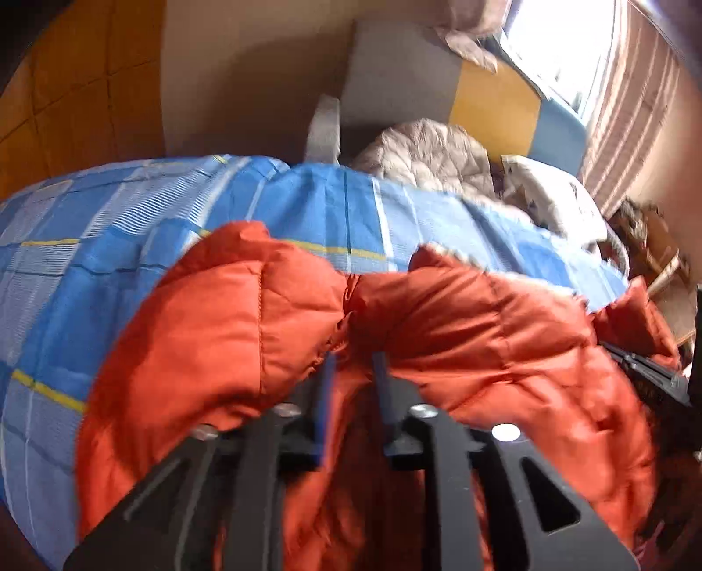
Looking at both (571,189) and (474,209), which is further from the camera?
(571,189)

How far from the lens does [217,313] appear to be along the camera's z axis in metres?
0.106

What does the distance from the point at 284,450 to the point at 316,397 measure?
2.5 cm

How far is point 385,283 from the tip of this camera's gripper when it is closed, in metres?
0.044

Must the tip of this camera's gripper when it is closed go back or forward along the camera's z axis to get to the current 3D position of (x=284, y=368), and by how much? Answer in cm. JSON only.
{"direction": "back", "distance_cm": 2.3}

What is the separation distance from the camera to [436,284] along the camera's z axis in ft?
0.434

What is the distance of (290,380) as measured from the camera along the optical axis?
107 mm

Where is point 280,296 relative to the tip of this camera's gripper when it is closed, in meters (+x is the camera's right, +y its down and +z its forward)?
(-0.032, -0.034, -0.009)

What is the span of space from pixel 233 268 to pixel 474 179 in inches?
32.18

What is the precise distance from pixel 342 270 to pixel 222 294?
11.5cm

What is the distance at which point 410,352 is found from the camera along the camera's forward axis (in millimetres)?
128

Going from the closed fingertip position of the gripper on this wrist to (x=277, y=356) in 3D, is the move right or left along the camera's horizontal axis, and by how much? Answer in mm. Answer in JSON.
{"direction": "left", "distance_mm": 31}

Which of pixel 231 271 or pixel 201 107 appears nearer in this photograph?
pixel 231 271

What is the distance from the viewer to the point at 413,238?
0.269m

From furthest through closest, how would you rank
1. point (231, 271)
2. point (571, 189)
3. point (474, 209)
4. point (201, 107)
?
point (201, 107) > point (571, 189) > point (474, 209) > point (231, 271)

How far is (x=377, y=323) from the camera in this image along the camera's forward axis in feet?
0.429

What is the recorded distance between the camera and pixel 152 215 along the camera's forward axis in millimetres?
197

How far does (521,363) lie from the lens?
12.0 cm

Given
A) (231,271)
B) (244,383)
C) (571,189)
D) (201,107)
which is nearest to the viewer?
(244,383)

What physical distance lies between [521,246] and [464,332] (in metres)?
0.290

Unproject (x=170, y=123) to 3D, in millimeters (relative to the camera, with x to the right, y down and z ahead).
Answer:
(-929, -878, 944)

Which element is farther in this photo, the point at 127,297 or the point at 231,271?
the point at 127,297

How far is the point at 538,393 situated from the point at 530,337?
0.031m

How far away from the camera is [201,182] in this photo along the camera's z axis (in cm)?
24.1

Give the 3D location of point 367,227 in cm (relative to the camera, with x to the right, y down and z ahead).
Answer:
(1.6, -6.6, 26.1)

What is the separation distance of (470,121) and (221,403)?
3.418 feet

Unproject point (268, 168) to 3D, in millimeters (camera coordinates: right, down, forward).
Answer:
(-98, -148, 284)
